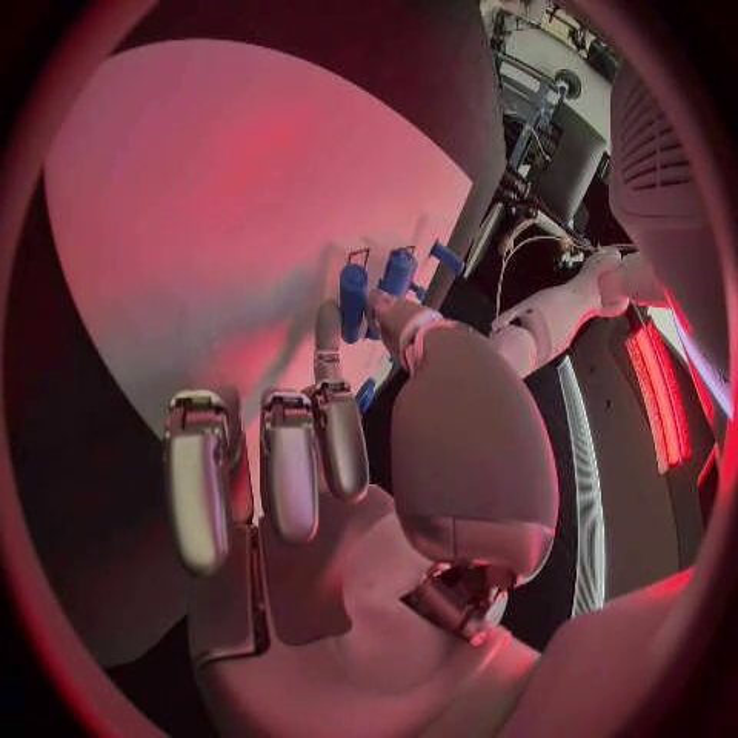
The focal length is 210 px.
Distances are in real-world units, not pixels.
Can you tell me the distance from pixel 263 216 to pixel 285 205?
0.011 m

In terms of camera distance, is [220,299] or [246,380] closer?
[220,299]

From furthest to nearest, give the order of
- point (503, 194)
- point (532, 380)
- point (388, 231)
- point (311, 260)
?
point (532, 380)
point (503, 194)
point (388, 231)
point (311, 260)

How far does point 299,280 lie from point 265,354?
0.039 metres

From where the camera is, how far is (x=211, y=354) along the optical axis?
80 millimetres

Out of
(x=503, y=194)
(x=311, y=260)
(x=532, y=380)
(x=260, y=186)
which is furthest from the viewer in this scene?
(x=532, y=380)

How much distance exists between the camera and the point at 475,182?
0.261 meters

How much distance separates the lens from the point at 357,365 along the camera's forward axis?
0.260 meters

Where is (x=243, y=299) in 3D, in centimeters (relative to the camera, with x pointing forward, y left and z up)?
(8.2, 5.5, 2.5)

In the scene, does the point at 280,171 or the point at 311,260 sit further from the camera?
the point at 311,260

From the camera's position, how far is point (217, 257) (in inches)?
2.45

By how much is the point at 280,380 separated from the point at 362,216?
10.3 cm

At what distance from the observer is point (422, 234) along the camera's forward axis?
0.638ft

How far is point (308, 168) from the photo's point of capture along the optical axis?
71 millimetres

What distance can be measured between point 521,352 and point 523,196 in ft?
1.768

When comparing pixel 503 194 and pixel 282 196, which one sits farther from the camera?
pixel 503 194

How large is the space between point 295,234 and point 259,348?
0.053 metres

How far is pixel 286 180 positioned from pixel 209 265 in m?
0.040

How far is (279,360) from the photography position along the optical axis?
4.97 inches

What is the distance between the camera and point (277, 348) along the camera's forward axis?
4.68 inches

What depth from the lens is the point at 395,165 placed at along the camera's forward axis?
0.360ft

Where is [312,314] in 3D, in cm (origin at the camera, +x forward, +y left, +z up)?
(13.1, 3.4, 2.8)

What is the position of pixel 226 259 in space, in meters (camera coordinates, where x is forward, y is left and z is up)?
(0.066, 0.054, 0.034)
